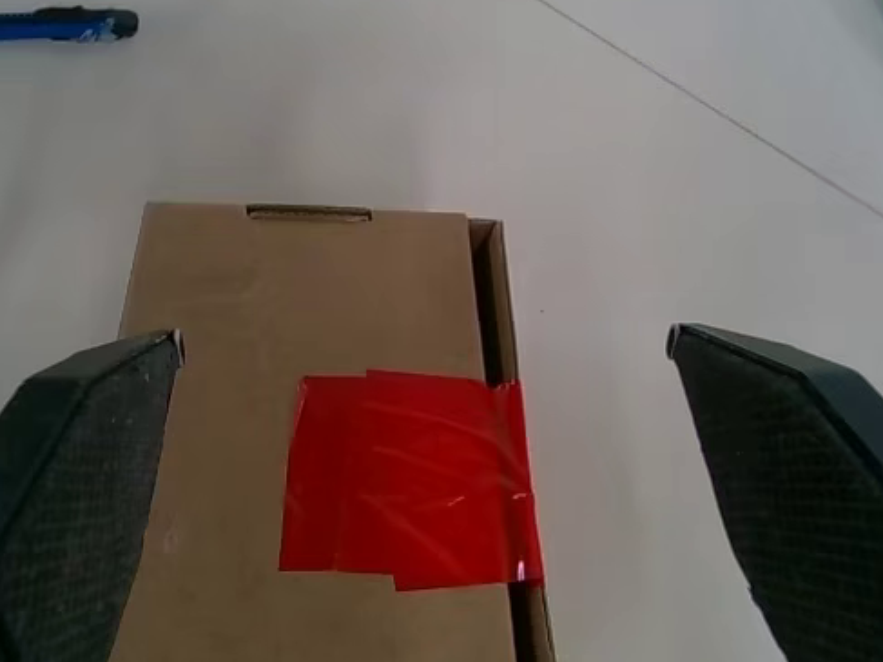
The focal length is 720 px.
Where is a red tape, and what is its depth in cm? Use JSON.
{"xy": [407, 486], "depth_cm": 14.5}
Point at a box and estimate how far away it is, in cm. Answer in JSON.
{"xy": [278, 292], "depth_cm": 16.8}
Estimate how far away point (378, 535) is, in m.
0.139
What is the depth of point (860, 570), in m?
0.063
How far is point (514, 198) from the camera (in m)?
0.290
